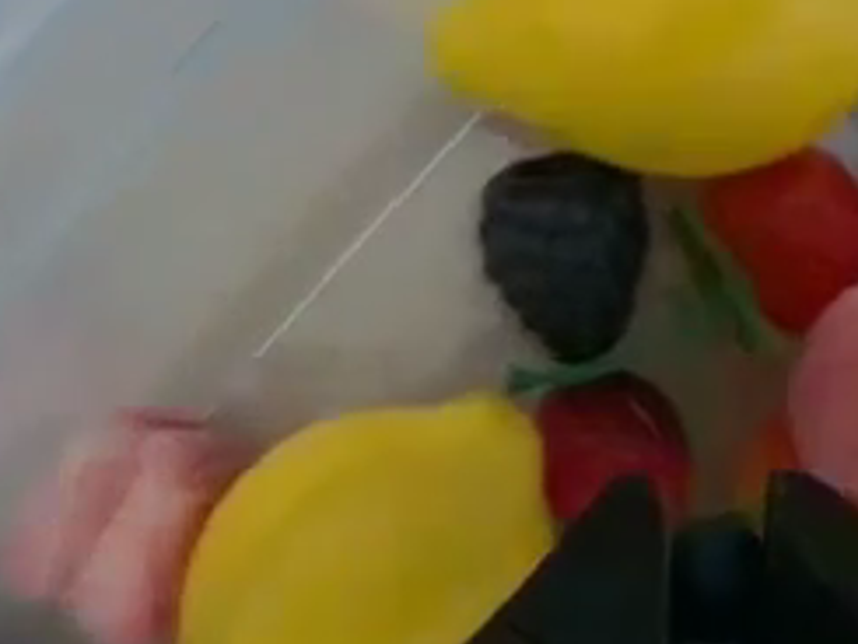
<question>the bumpy blackberry broader than 4 centimeters</question>
<answer>no</answer>
<question>Compare the bumpy blackberry with the small dark cherry: which one is closer to the camera?</question>
<answer>the small dark cherry</answer>
